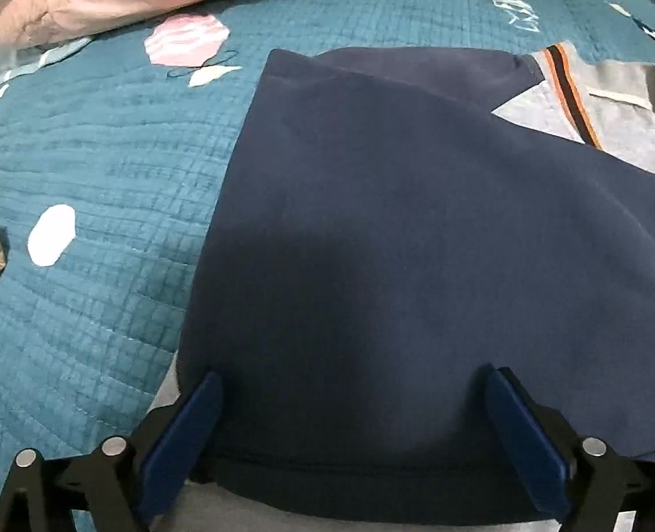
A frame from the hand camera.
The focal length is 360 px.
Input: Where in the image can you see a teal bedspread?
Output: (85, 193)
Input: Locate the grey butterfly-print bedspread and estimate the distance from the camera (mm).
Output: This image doesn't seem to have a grey butterfly-print bedspread in it.
